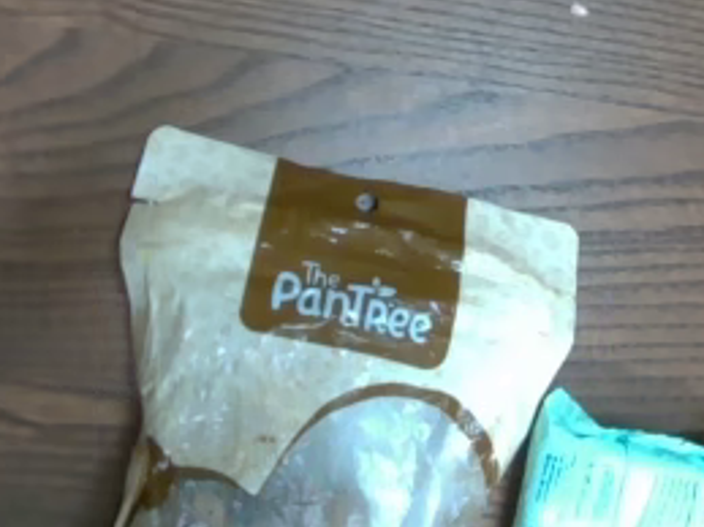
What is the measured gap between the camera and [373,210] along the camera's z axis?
306 millimetres

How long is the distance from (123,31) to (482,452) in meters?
0.189

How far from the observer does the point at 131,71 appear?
30.4 cm

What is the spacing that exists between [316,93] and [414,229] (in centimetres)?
5.9

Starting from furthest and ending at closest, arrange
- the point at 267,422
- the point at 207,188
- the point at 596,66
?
the point at 596,66, the point at 207,188, the point at 267,422

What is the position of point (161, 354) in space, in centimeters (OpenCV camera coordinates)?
(-5.9, 2.8, 28.1)

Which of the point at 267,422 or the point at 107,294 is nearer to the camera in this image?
the point at 267,422

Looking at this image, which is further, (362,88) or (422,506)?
(362,88)

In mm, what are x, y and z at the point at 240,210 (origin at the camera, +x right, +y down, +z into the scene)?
(-37, -18, 297)

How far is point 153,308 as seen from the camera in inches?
11.21

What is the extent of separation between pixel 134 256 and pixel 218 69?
7.2 cm

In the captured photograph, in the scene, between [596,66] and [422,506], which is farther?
[596,66]

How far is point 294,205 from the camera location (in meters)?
0.300

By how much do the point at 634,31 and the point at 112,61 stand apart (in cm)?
19.0

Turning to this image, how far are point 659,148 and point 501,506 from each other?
14.6cm

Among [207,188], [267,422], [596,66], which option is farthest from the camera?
[596,66]

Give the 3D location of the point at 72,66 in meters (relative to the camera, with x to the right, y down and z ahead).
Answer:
(-0.094, -0.067, 0.302)

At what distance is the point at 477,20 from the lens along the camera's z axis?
0.317m

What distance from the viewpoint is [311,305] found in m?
0.286

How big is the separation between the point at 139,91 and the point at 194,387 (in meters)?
0.104

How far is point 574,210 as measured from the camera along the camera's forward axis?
0.324 m

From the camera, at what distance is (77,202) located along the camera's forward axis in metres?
0.304

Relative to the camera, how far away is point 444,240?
0.305 m
